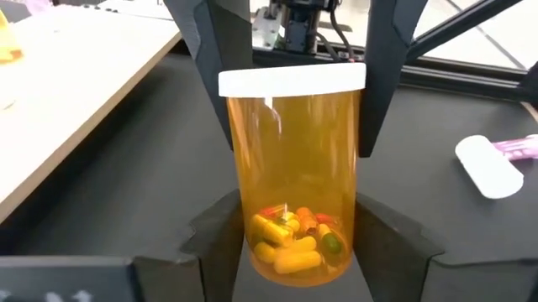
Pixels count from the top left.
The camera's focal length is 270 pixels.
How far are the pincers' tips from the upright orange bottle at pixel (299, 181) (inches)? That's about 1.3 in.
